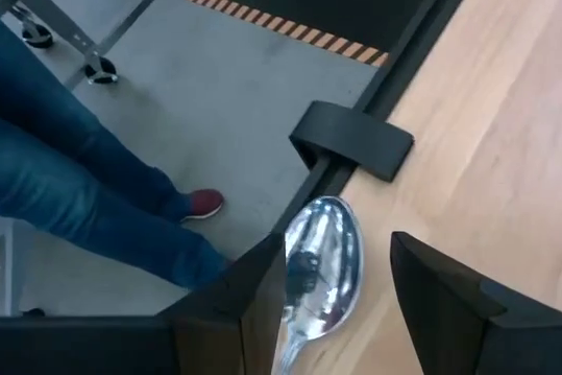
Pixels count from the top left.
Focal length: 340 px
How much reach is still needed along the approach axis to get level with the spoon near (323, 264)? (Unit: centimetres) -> 1.2
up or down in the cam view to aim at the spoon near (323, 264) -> down
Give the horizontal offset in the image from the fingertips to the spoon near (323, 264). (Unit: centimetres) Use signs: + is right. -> -0.4
